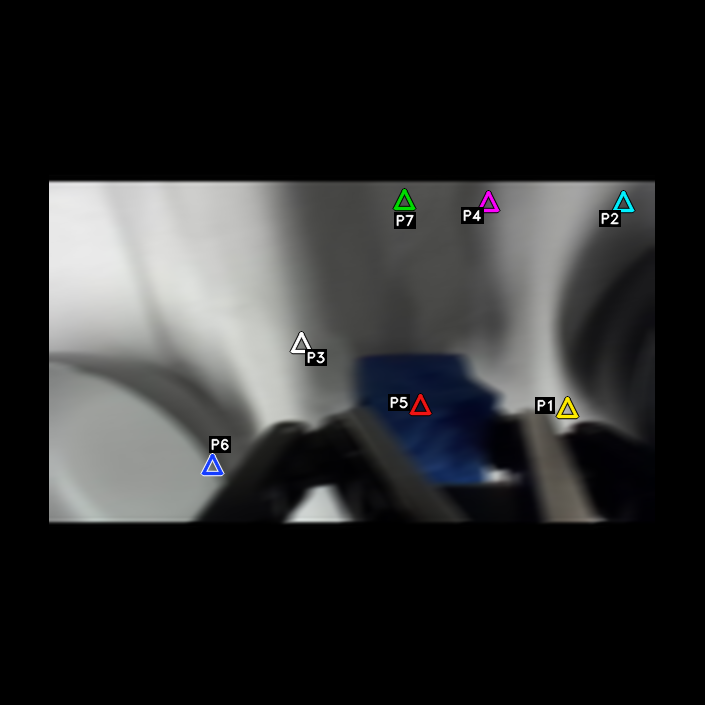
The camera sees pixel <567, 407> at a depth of 199 mm.
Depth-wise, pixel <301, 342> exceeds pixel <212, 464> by 45 mm.
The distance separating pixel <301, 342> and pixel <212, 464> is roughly 80 mm.
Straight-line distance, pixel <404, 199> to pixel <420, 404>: 112 mm.
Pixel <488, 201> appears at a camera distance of 171 mm.
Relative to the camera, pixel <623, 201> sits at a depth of 170 mm.
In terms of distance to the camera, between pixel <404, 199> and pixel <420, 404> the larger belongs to pixel <404, 199>.
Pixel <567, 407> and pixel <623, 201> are 116 mm apart.
